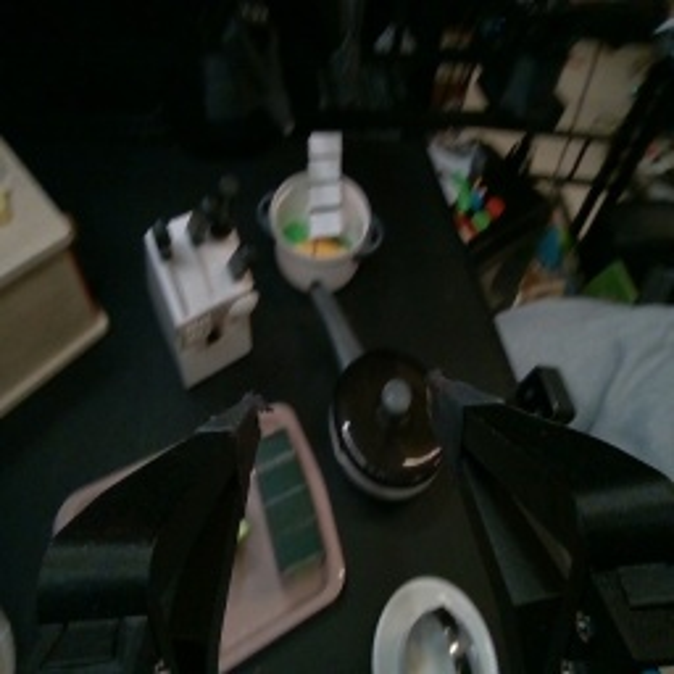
camera depth of the surface at 182,254 = 377 millimetres
pink tray pixel = 314,588
larger camera distance the surface at 625,551 or the surface at 409,114 = The surface at 409,114
